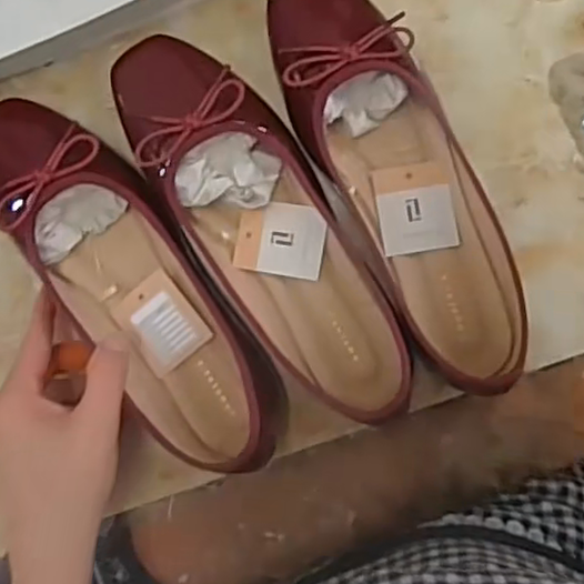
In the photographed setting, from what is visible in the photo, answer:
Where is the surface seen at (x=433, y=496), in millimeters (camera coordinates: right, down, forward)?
(85, 122, 454)

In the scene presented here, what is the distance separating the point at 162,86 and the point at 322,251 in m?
0.14

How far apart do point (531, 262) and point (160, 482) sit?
0.858ft

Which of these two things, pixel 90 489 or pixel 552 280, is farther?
pixel 552 280

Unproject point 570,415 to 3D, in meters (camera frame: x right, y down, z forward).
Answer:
(0.166, 0.073, 0.449)

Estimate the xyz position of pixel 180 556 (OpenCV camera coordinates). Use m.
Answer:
(-0.069, 0.162, 0.461)

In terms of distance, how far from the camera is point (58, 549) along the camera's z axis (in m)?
0.37

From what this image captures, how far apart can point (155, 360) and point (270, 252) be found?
0.09 meters

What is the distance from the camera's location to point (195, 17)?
0.44m

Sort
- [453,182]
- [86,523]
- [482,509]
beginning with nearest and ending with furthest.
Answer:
[86,523] < [453,182] < [482,509]

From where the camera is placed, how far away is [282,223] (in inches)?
16.87

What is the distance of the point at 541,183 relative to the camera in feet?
1.43

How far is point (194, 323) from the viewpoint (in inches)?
16.85

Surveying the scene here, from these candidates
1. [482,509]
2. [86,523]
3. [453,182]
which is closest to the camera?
[86,523]

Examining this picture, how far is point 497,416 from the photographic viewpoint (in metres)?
0.45

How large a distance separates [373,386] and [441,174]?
13.0 centimetres

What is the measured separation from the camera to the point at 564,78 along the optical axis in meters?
0.43

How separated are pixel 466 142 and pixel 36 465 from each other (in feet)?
0.99

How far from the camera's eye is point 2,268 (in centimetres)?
44.6

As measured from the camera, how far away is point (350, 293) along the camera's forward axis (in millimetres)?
430

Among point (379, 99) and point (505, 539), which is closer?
point (379, 99)

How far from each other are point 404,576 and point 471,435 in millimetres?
137
